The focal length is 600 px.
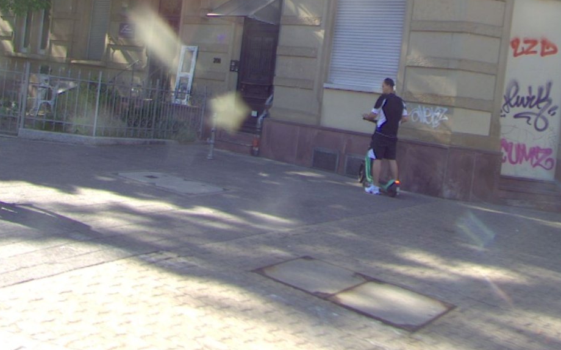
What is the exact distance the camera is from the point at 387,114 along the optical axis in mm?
9780

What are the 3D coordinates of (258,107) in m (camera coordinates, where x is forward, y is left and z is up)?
(13.54, 0.49, 1.48)

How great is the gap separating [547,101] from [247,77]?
6.45m

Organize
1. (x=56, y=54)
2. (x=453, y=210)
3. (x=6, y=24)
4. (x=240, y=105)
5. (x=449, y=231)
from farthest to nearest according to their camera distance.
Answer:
(x=6, y=24)
(x=56, y=54)
(x=240, y=105)
(x=453, y=210)
(x=449, y=231)

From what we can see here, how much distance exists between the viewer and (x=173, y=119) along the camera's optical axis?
13451 millimetres

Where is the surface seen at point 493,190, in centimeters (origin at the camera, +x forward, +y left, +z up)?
(1042, -370, -26)

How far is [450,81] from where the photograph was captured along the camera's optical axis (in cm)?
1040

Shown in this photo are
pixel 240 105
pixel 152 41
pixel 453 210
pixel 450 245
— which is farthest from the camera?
pixel 152 41

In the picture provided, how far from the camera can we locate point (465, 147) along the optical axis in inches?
401

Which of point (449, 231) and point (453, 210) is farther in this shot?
point (453, 210)

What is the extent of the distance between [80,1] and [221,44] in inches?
234

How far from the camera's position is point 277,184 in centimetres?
970

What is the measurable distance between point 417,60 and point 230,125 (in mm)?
4955

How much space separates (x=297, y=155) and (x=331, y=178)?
4.80 feet

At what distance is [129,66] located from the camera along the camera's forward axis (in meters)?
16.0

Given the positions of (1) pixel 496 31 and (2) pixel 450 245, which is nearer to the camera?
(2) pixel 450 245

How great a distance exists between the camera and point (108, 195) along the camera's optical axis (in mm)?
7380

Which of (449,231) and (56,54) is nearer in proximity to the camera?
(449,231)

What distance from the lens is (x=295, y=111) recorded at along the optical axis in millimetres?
12454

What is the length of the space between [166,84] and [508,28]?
28.2 ft

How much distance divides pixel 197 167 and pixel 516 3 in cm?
631

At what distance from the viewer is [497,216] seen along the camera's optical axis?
9.17 metres

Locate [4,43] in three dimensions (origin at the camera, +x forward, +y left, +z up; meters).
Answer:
(19.67, 9.03, 4.15)
